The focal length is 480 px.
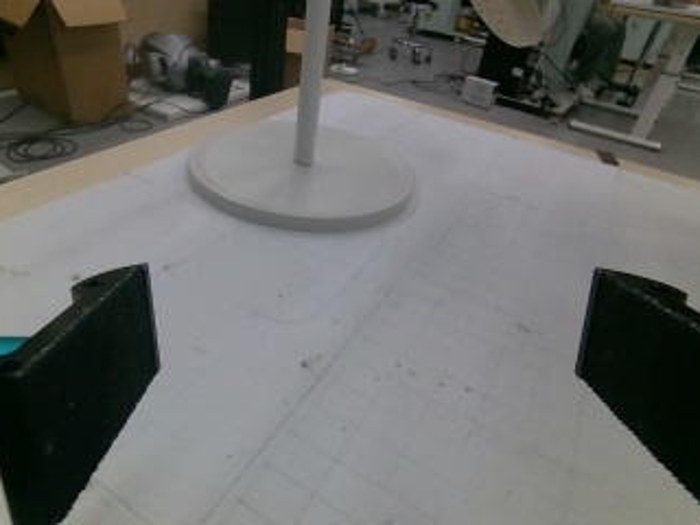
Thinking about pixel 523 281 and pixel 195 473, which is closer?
pixel 195 473

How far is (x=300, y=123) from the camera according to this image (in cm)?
41.9

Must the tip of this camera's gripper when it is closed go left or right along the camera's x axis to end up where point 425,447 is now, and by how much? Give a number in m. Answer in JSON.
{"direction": "right", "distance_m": 0.033}

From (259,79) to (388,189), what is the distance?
127.2 centimetres

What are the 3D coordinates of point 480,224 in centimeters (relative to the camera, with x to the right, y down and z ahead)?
(11.3, -3.4, 42.4)

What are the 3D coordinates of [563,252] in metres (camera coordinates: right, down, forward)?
(0.176, -0.008, 0.406)

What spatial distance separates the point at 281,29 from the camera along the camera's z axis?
1.450 meters

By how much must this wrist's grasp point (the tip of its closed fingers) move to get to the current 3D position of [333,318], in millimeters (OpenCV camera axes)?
(-13, 27, 178)

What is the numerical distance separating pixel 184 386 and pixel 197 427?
26mm

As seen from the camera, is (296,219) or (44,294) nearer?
(44,294)

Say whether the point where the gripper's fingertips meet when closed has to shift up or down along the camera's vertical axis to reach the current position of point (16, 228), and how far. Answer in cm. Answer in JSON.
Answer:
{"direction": "up", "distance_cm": 3.1}

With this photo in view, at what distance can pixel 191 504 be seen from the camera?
18.6 cm

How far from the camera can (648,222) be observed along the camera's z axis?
1.584 feet

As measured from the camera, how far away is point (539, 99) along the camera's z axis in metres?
3.209

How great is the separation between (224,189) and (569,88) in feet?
12.060

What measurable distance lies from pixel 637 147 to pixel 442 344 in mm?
3206

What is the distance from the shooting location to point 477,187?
0.490 m

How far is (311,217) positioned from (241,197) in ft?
0.193

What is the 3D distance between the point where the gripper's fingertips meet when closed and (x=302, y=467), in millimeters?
127

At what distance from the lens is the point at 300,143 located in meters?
0.429

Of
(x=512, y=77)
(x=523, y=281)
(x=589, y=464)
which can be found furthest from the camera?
(x=512, y=77)

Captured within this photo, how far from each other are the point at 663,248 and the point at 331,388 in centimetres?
35.6

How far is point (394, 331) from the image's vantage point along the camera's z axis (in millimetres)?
291

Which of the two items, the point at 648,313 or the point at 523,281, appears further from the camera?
the point at 523,281

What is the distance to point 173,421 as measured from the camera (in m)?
0.215

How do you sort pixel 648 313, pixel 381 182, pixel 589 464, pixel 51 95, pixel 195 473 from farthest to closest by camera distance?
1. pixel 51 95
2. pixel 381 182
3. pixel 589 464
4. pixel 195 473
5. pixel 648 313

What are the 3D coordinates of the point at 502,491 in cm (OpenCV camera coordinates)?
(6.7, 10.2, 21.5)
